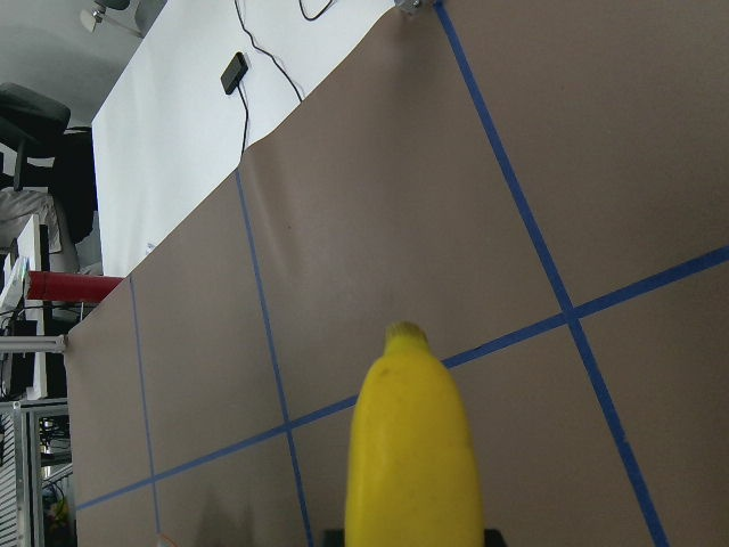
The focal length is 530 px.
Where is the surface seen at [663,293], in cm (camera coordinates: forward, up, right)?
(39.5, -1.6, 22.5)

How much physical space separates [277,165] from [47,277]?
727 mm

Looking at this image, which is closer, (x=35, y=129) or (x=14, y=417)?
(x=14, y=417)

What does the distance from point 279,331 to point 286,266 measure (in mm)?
89

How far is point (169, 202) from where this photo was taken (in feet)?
3.95

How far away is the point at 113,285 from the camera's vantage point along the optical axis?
123.2cm

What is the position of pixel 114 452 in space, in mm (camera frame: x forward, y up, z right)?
(1054, -365, -503)

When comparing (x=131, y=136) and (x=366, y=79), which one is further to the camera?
(x=131, y=136)

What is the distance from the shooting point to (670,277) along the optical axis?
0.39 m

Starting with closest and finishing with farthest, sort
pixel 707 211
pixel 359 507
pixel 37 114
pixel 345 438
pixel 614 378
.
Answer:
pixel 359 507, pixel 707 211, pixel 614 378, pixel 345 438, pixel 37 114

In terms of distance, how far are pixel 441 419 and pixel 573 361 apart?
1.101 ft

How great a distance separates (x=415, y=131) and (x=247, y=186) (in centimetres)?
31.9

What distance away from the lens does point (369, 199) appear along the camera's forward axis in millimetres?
614

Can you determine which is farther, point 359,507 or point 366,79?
point 366,79

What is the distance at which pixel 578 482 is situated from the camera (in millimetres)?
427

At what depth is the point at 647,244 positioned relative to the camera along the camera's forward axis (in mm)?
405

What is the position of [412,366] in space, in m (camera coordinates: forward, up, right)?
(0.155, -0.028, 0.014)

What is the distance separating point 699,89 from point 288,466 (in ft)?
1.96

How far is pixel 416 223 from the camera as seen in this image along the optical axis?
0.56 metres

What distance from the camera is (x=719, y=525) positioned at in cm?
35.9

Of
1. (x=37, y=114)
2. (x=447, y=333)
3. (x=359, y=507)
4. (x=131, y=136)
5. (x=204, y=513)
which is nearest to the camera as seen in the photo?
(x=359, y=507)

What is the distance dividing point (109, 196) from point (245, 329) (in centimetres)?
91.9

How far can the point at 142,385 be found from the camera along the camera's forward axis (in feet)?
3.25
